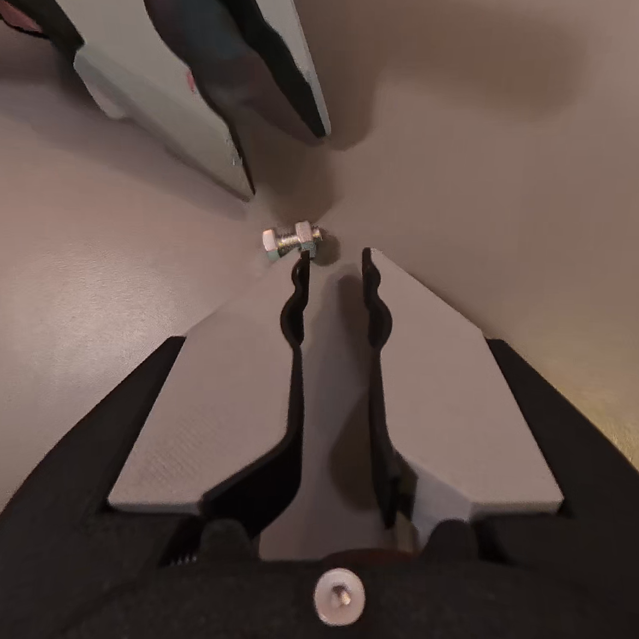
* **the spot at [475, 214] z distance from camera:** 0.17 meters
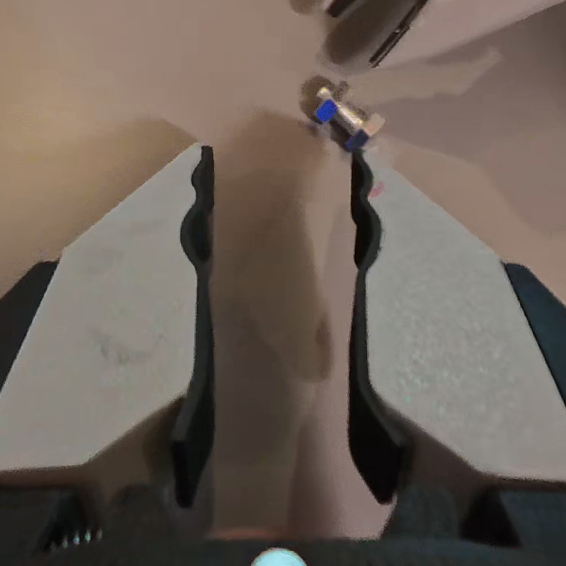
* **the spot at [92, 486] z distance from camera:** 0.07 meters
